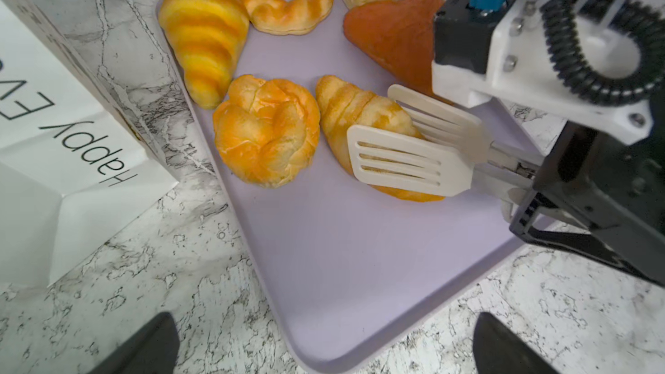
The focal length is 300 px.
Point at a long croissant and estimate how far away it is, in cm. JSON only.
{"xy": [202, 15], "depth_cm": 27.0}
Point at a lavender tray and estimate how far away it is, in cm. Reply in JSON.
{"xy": [361, 259], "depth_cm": 24.0}
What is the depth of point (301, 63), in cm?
31.2
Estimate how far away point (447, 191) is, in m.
0.213
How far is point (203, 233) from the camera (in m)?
0.243
